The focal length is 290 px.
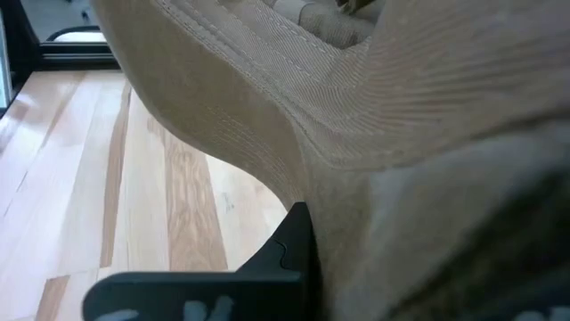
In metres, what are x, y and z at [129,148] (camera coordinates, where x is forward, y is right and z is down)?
(0.342, -0.187, -0.017)

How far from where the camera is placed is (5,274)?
0.219 m

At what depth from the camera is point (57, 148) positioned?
32.9 cm

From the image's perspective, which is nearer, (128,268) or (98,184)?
(128,268)

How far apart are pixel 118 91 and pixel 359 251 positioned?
1.566 feet

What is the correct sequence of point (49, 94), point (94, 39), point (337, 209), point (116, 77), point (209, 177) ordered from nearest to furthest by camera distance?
point (337, 209) → point (209, 177) → point (49, 94) → point (116, 77) → point (94, 39)

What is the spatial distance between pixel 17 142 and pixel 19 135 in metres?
0.015

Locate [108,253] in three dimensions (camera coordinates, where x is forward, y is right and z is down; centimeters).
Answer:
(24.1, -15.0, 7.6)

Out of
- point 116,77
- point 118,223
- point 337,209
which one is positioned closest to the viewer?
point 337,209

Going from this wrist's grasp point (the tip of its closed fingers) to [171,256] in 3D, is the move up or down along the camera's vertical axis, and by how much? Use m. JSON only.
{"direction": "down", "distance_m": 0.062}

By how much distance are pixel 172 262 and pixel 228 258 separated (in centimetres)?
4.7

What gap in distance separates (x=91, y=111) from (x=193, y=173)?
7.54 inches

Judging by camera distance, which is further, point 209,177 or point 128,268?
point 209,177

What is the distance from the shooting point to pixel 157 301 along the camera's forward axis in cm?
3.6

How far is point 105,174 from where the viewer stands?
0.307 metres

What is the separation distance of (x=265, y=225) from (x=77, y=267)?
0.520ft

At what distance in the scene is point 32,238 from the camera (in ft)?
0.797

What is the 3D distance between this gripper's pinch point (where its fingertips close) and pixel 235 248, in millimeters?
170

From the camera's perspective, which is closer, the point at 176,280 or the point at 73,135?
the point at 176,280

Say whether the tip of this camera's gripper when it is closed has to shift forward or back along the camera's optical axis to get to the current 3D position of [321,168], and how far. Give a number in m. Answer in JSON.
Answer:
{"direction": "back", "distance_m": 0.022}

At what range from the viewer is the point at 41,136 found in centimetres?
34.0

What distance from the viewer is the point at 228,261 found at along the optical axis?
249mm

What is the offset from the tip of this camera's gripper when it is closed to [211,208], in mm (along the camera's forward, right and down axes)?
(181, -86, 27)

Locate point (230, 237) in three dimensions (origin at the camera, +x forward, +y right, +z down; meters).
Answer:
(0.267, -0.052, 0.069)

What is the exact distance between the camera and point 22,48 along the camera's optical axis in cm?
42.8

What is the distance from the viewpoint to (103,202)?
27.9cm
